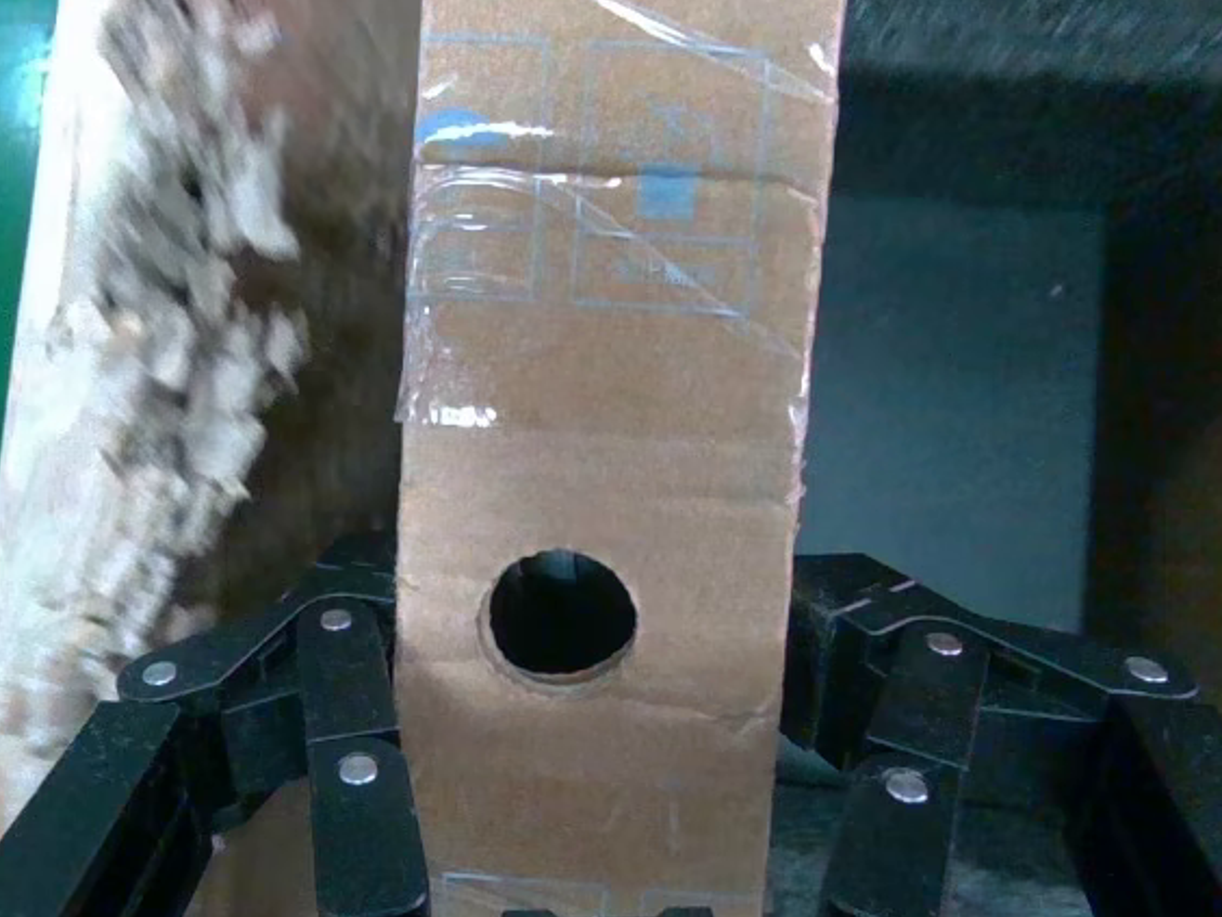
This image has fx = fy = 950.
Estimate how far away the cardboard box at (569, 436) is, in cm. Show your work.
Physical size: about 5.1 cm
Edge pixels: (406, 428), (800, 449)
Size in pixels = sqrt((800 - 406)^2 + (449 - 428)^2) = 395 px
Distance = focal length * physical size / size in pixels = 950 * 5.1 / 395 = 12.3 cm
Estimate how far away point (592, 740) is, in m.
0.13
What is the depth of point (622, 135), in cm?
12.0
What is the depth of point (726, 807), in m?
0.13
